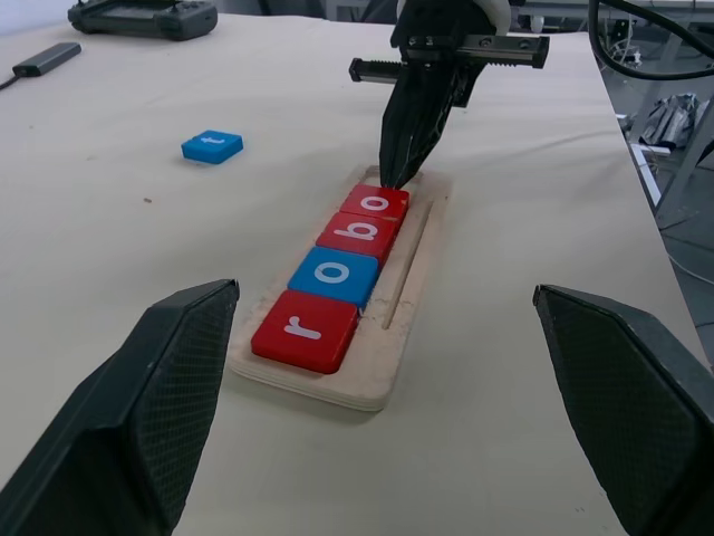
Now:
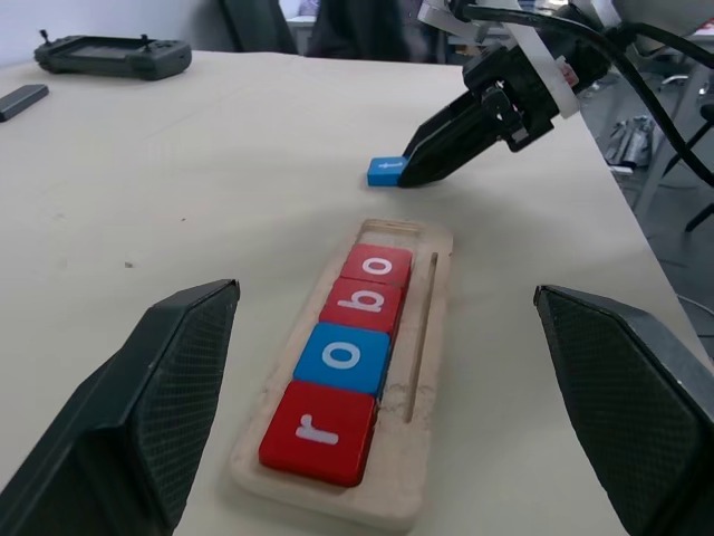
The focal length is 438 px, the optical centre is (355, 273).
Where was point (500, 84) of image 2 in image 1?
moved
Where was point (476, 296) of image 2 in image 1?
[469, 236]
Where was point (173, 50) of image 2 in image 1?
[199, 11]
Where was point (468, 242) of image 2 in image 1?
[467, 190]
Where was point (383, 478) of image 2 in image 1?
[357, 369]
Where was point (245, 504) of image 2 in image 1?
[238, 389]
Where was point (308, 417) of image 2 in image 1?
[296, 318]
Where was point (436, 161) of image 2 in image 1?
moved
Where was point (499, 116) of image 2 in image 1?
moved
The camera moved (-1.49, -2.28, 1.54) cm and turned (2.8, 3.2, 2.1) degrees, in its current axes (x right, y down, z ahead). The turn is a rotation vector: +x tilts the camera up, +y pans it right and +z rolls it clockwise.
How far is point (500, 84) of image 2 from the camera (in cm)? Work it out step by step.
Same point in image 1: it moved, so can't triangulate
Depth ≈ 25.6 cm
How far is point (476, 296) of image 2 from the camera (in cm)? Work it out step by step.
Same point in image 1: (469, 236)
Lens distortion: small
With the camera's turn undone = (469, 236) rotated by (-2.8, -3.2, -2.1) degrees = (442, 254)
Parallax in y = 254 - 296 = -42 px
Pixels from centre = 254 - 273 = -19 px
Depth = (focal length · move down - pixels from centre · move ahead) / parallax = (438 · (-2.28) - (-19) · 1.54) / (-42) = (-998.64 - (-29.26)) / (-42) = -969.38 / (-42) = 23.1 cm
